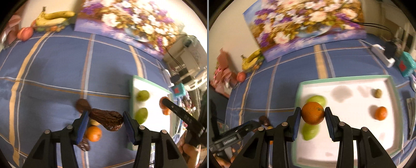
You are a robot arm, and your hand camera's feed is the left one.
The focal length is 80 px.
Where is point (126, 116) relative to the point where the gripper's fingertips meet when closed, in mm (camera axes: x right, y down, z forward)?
(29, -2, -34)

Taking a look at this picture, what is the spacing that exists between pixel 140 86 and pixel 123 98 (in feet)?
0.318

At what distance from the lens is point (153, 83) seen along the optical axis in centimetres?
26.6

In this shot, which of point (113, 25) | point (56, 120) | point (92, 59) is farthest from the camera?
point (113, 25)

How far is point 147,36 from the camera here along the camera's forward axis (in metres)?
0.311

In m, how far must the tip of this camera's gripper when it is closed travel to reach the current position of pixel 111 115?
0.023

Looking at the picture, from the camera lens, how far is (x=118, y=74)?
25.1 centimetres

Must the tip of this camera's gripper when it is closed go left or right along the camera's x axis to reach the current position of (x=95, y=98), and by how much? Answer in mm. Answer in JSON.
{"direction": "left", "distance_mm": 24}

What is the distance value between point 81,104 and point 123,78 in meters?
0.163

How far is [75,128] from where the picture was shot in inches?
2.90

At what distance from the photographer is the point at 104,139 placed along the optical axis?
168 mm

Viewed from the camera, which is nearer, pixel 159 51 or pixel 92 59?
pixel 92 59

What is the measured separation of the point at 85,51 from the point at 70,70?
0.092m

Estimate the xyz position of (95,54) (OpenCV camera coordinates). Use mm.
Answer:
(-30, -122, 251)

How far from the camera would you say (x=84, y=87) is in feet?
0.656

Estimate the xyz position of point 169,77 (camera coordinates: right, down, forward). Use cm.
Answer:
(39.6, -8.1, 36.7)

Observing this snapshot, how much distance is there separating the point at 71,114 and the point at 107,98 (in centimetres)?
10.1

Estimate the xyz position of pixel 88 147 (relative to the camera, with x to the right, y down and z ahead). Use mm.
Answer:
(-34, 118, 131)

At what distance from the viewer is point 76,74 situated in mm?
205

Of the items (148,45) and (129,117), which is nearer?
(129,117)

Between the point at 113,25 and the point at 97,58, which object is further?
the point at 113,25

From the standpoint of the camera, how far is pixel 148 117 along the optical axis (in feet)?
0.767

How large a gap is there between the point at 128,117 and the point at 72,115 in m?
0.129

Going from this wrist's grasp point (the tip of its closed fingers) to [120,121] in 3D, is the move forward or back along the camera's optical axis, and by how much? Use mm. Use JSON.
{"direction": "back", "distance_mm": 25}

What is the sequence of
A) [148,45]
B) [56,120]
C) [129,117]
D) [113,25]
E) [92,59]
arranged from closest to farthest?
[129,117] → [56,120] → [92,59] → [113,25] → [148,45]

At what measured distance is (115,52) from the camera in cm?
29.1

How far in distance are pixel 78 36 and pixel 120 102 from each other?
1.006ft
